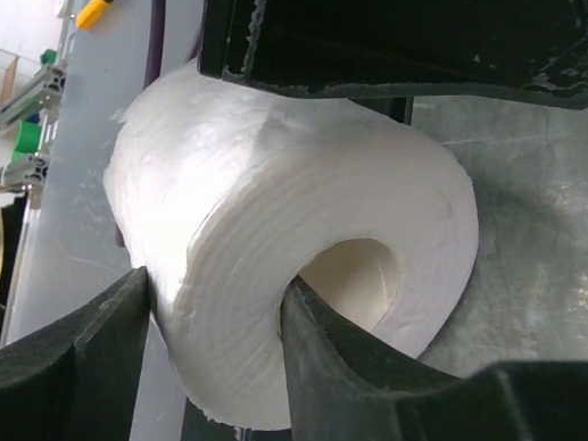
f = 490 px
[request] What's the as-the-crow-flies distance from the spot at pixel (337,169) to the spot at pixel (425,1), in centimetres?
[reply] 4.3
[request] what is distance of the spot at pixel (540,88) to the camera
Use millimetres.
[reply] 112
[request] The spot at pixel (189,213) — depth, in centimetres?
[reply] 12.2
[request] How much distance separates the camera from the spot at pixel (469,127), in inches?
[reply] 7.8
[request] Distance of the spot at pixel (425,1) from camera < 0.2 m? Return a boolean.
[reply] true
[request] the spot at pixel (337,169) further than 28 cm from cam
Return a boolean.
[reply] false
